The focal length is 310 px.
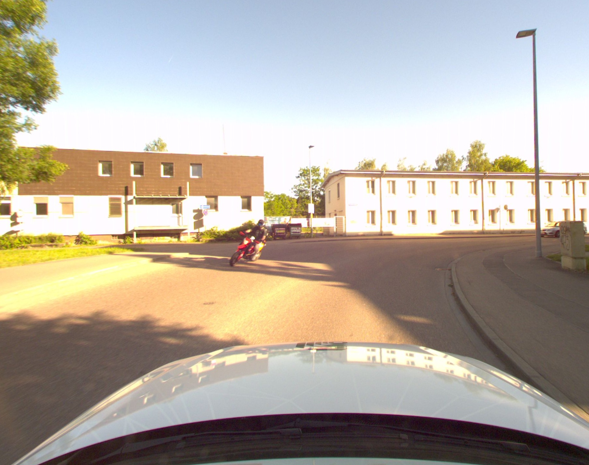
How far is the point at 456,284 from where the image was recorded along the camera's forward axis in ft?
24.4

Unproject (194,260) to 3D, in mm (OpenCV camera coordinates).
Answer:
(-3912, 1090, 12925)

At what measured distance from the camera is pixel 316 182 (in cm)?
6911

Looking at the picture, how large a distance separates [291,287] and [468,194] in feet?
102

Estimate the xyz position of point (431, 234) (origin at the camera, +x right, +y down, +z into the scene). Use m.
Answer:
(14.25, 0.16, 31.57)

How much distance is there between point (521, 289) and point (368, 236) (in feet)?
81.2

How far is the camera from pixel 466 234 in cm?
3194

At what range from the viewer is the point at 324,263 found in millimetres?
11957

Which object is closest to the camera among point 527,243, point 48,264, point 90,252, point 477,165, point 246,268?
point 246,268

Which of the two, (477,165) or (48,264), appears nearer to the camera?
(48,264)

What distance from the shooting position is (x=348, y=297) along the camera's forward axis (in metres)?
6.68

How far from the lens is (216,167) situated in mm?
28221

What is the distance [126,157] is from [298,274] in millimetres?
23433

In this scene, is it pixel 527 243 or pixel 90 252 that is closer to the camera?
pixel 90 252

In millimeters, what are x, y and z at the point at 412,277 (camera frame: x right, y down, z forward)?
(3493, 1285, 9050)

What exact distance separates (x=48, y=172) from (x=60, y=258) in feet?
11.4

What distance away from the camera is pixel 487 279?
308 inches

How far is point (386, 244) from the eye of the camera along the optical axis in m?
22.2

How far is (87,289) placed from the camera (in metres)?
7.54

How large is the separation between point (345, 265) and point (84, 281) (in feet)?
25.5

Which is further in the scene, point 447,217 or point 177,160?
point 447,217

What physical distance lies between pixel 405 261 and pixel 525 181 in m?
29.3

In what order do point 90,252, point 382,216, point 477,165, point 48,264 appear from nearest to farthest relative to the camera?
1. point 48,264
2. point 90,252
3. point 382,216
4. point 477,165
